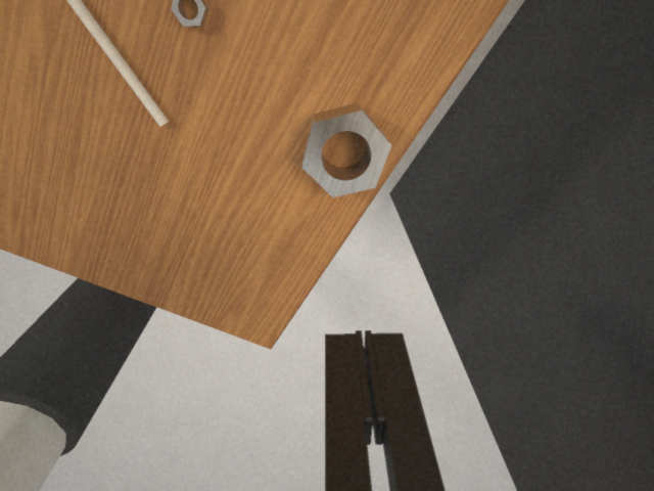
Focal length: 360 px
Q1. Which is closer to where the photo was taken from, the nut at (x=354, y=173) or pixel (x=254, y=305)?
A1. nut at (x=354, y=173)

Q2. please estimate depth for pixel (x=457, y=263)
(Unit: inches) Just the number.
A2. 20.0

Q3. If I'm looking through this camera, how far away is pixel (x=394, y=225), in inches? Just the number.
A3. 35.3

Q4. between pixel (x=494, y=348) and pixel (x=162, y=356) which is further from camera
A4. pixel (x=162, y=356)

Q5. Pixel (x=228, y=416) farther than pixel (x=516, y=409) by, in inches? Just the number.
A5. 37.4

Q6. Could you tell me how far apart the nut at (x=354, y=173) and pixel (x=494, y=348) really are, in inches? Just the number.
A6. 11.8

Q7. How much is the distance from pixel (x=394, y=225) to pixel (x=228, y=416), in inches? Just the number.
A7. 36.6

